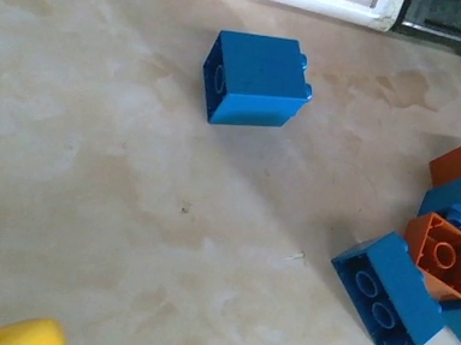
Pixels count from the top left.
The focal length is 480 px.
Question: If the blue brick seen at (377, 272) were shoved to the right across the picture, would it head toward the middle or the edge?
Answer: The edge

Question: Cropping away the lower part of the picture bit by bit, which of the blue brick seen at (377, 272) or the blue lego seen at (256, 87) is the last to remain?
Answer: The blue lego

Question: Swiping on a touchscreen showing this image from the blue lego seen at (256, 87) straight over to the blue brick seen at (377, 272), would the swipe go left or right?
Answer: Right

